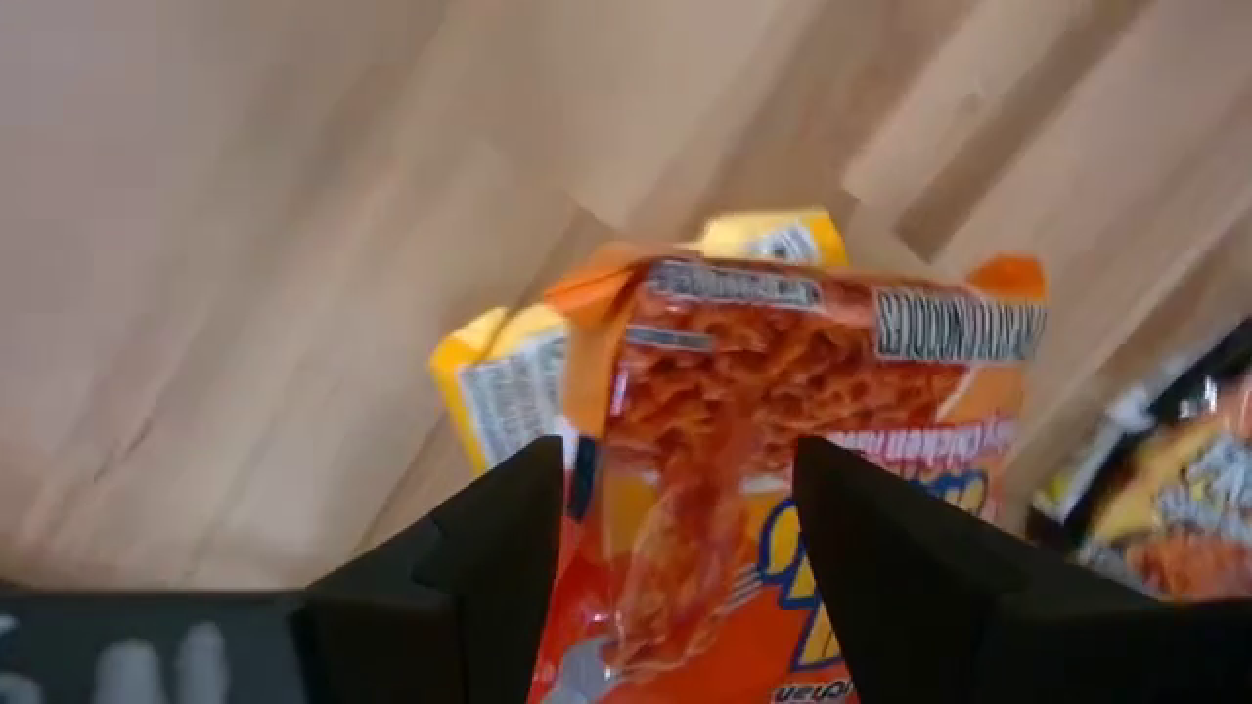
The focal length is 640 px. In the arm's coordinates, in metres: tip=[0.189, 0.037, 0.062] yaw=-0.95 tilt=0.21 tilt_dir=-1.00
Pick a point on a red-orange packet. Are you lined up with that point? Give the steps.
Red-orange packet: pixel (744, 409)
Where the gripper would land: (682, 455)
Offset right in the image: about 0.012 m
Offset up in the image: about 0.008 m
Image right, in the arm's axes = (cos(yaw), sin(yaw)) = (cos(-0.95), sin(-0.95)) = (0.582, -0.813)
Image up, in the arm's axes = (-sin(yaw), cos(yaw)) = (0.813, 0.582)
Move = offset right * image right + offset up * image up = 0.012 * (0.582, -0.813) + 0.008 * (0.813, 0.582) = (0.013, -0.005) m
Goal = tip + move = (0.189, 0.037) + (0.013, -0.005) = (0.202, 0.032) m
Length of the move = sqrt(0.013^2 + (-0.005)^2) = 0.014 m
Lined up (within 0.02 m)? 0.014 < 0.02, so yes
